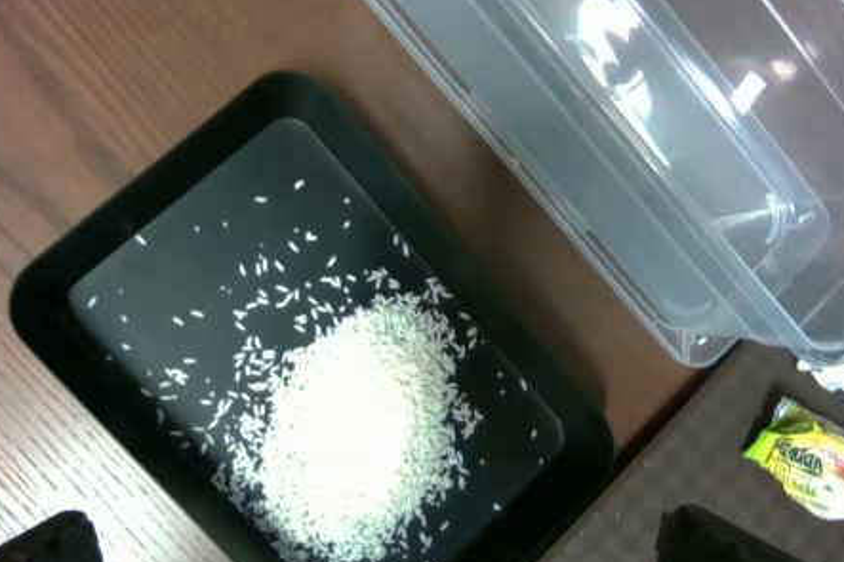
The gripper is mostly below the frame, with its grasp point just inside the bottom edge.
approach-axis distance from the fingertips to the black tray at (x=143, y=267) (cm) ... 23
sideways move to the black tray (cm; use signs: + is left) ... +12
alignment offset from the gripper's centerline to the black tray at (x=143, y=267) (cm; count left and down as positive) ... (+12, +5)
